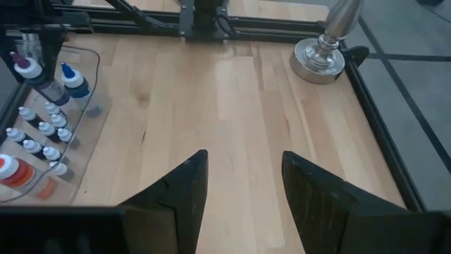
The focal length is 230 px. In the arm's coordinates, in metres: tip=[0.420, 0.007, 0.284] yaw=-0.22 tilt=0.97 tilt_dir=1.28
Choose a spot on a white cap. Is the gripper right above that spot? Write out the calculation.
White cap: pixel (27, 113)
Spot straight below the gripper: (214, 246)
Offset right in the picture ≈ -0.327 m
Offset up in the picture ≈ 0.189 m
Picture right, in the arm's axes = (cos(yaw), sin(yaw)) = (cos(-0.22), sin(-0.22)) = (0.976, -0.218)
Picture up, in the arm's axes = (-sin(yaw), cos(yaw)) = (0.218, 0.976)
Move = offset right * picture right + offset up * picture up = -0.327 * (0.976, -0.218) + 0.189 * (0.218, 0.976) = (-0.278, 0.256) m
Target = tip + move = (0.420, 0.007) + (-0.278, 0.256) = (0.142, 0.263) m
Length of the move = sqrt((-0.278)^2 + 0.256^2) = 0.378 m
Lined up (within 0.02 m)? 0.378 >= 0.02, so no
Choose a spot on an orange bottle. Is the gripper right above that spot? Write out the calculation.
Orange bottle: pixel (19, 175)
Spot straight below the gripper: (214, 246)
Offset right in the picture ≈ -0.261 m
Offset up in the picture ≈ 0.069 m
Picture right, in the arm's axes = (cos(yaw), sin(yaw)) = (cos(-0.22), sin(-0.22)) = (0.976, -0.218)
Picture up, in the arm's axes = (-sin(yaw), cos(yaw)) = (0.218, 0.976)
Move = offset right * picture right + offset up * picture up = -0.261 * (0.976, -0.218) + 0.069 * (0.218, 0.976) = (-0.240, 0.124) m
Target = tip + move = (0.420, 0.007) + (-0.240, 0.124) = (0.180, 0.131) m
Length of the move = sqrt((-0.240)^2 + 0.124^2) = 0.270 m
Lined up (within 0.02 m)? 0.270 >= 0.02, so no
